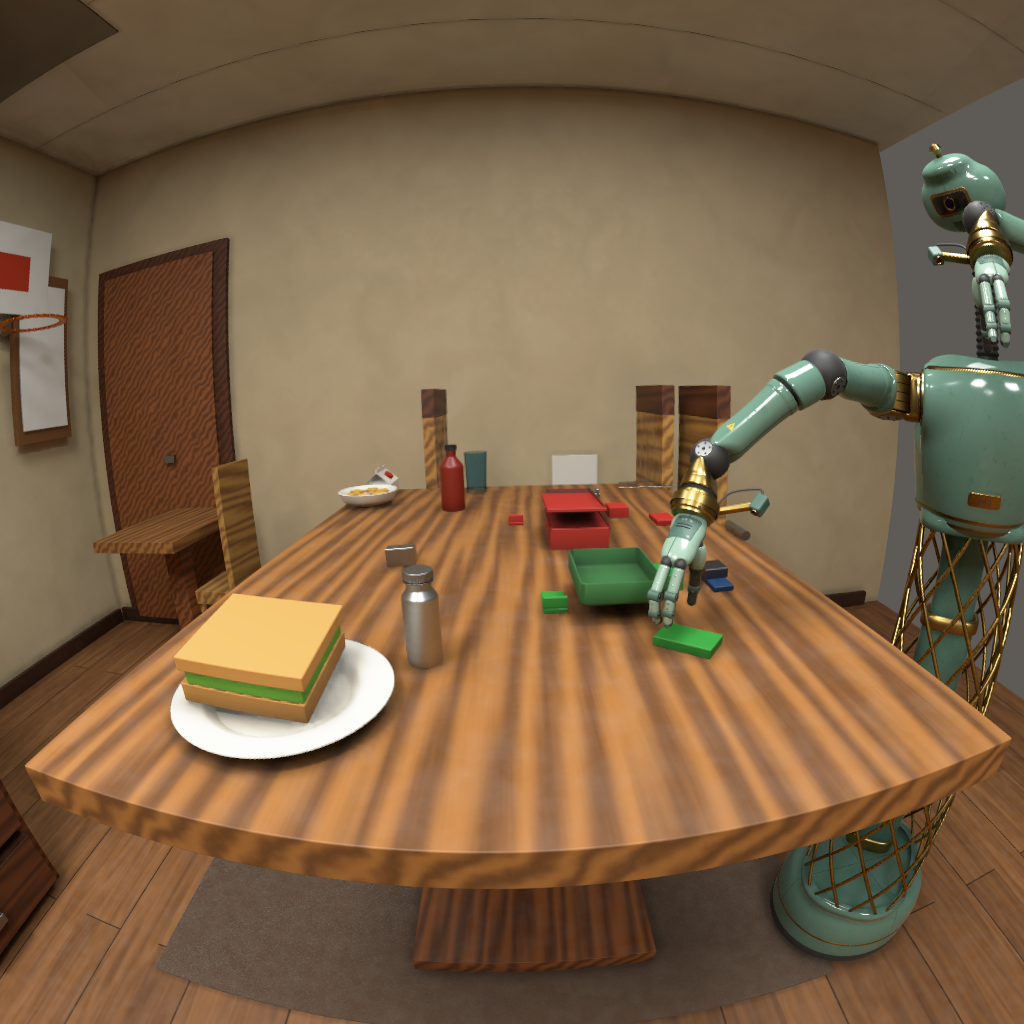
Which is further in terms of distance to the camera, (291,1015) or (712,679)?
(291,1015)

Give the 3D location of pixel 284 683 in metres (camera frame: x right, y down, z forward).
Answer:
(-0.219, 0.165, 0.452)

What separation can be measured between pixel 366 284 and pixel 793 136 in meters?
2.605

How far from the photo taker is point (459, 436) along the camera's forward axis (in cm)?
259.1

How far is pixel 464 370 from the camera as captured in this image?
99.09 inches

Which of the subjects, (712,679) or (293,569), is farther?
(293,569)

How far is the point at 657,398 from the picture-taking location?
5.499 ft

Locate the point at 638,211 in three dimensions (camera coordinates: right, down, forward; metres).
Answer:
(0.649, -1.542, 2.330)

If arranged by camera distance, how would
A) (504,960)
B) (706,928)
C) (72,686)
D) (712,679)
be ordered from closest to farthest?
(712,679), (504,960), (706,928), (72,686)

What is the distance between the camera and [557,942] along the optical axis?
0.940m

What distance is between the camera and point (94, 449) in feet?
8.426

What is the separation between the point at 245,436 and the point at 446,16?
232.8 centimetres

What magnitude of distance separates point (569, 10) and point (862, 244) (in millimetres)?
2089

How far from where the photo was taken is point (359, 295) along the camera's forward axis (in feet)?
7.945

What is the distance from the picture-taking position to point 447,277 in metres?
2.409

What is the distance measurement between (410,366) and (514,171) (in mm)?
1158

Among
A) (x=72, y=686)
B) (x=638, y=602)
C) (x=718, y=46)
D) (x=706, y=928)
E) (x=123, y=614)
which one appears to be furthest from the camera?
(x=123, y=614)

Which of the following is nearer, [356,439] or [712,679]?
[712,679]

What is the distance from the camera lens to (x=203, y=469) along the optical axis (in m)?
2.555

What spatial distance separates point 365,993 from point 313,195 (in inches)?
127.33

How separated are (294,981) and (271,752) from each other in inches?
40.61

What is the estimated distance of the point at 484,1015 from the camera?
0.774 meters

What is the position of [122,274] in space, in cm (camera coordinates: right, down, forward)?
(-233.4, -142.3, 230.0)
